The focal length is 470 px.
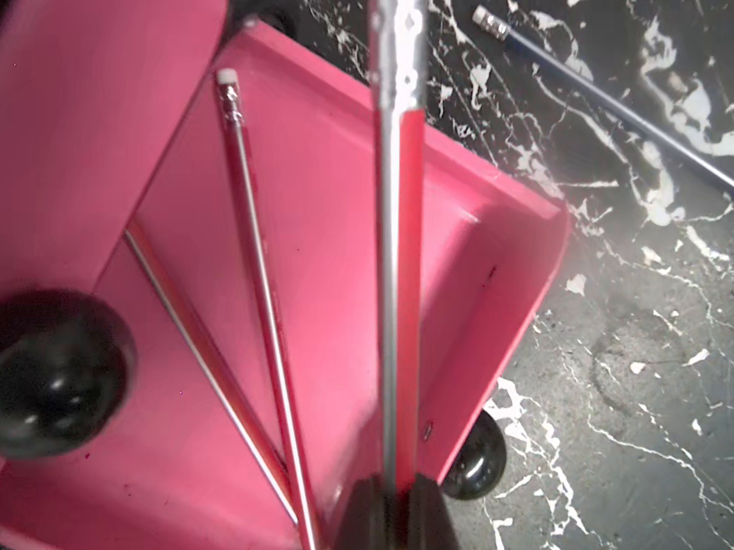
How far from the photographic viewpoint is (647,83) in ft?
0.71

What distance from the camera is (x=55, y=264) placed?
10.2 cm

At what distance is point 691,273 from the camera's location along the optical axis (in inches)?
8.83

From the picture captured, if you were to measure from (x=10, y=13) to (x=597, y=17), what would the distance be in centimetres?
23.7

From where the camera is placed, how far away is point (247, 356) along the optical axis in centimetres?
17.9

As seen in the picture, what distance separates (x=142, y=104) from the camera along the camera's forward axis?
0.10 m

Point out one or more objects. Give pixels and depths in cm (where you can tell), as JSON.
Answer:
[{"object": "red pencil", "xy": [400, 123], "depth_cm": 5.5}, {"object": "pulled-out pink drawer", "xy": [511, 267]}]

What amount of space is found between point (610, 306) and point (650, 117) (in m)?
0.09

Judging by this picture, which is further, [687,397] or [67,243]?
[687,397]

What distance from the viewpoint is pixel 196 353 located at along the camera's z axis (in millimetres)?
174

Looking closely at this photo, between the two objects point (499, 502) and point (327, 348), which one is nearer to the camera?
point (327, 348)

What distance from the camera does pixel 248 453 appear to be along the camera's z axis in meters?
0.18

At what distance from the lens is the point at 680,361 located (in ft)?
0.76

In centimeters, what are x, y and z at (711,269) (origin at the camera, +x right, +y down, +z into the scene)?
(17.4, -0.3, 22.3)

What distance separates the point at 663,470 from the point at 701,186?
138mm

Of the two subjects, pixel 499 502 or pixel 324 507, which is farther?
pixel 499 502

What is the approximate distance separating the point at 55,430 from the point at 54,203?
4.0 centimetres

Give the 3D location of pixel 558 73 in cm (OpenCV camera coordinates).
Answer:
(9.4, -9.3, 21.6)
